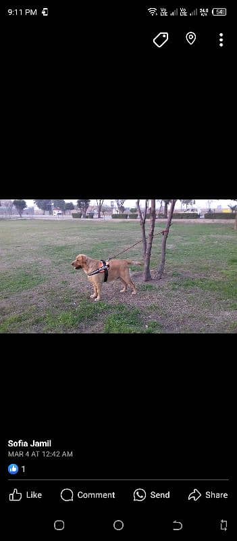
Which object lies further away from the lens, point (7, 255) or the bare tree near (165, 241)?
Answer:
The bare tree near (165, 241).
distance from the leash near (107, 266) to the tan dog near (112, 273)?
Answer:
Around 0.14 m.
depth from camera for the leash near (107, 266)
Answer:
Around 3.87 m.
